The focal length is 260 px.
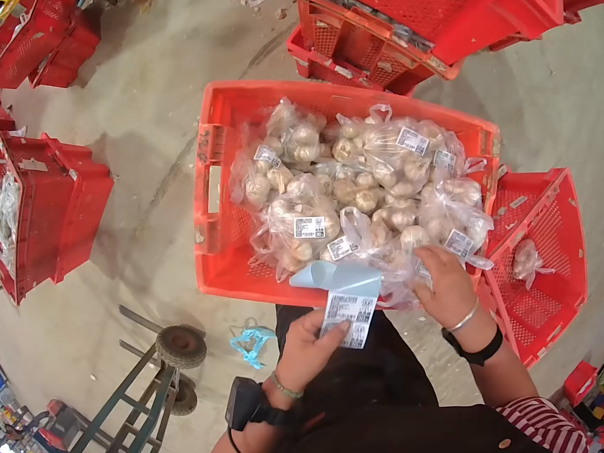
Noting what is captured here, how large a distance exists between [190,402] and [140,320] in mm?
521

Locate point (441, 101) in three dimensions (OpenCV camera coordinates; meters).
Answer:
(0.608, -0.547, 0.945)

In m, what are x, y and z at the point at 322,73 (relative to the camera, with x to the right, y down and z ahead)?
(0.073, -0.588, 0.888)

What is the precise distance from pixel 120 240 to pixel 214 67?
89.9 cm

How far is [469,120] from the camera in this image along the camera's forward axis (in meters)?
0.428

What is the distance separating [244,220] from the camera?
2.070ft

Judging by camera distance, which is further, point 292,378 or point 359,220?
point 359,220

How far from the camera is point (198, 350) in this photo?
41.51 inches

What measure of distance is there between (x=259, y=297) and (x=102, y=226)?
103.4 centimetres

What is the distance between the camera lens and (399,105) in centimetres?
44.8

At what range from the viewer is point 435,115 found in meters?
0.455

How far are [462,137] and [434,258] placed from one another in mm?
360

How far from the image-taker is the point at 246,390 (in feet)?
0.857

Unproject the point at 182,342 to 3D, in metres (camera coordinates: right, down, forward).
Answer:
(-0.561, 0.541, 1.055)

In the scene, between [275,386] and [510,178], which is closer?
[275,386]

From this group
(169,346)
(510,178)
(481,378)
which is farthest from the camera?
(169,346)

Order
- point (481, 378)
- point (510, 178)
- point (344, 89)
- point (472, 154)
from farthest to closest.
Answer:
point (510, 178) → point (472, 154) → point (344, 89) → point (481, 378)

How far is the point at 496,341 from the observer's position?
0.271 m

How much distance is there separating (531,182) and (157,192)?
1435mm

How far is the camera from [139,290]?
113.1 centimetres

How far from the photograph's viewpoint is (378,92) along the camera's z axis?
0.419 metres

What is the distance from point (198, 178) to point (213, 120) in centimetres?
11.5
